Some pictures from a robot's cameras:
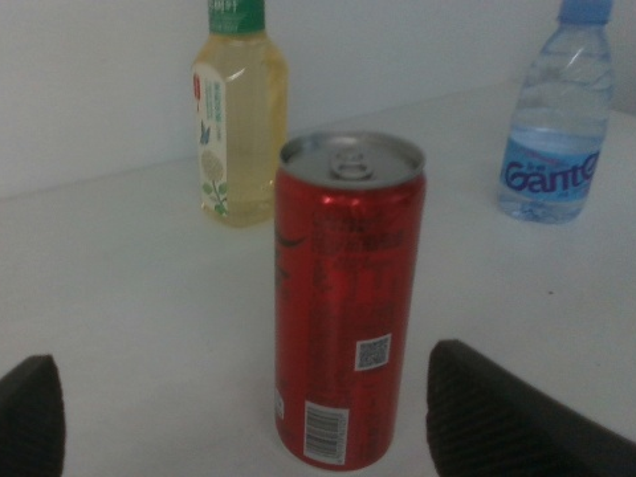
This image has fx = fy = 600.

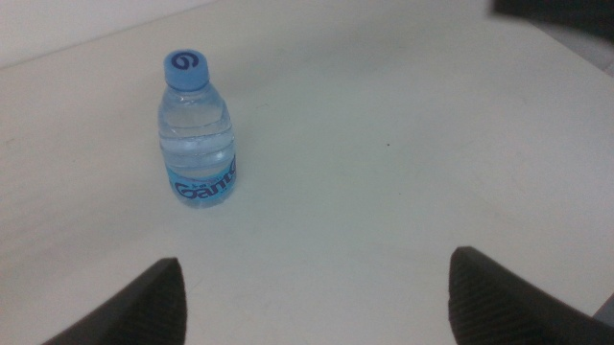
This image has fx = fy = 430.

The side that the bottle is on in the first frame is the right.
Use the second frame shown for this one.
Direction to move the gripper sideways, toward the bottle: left.
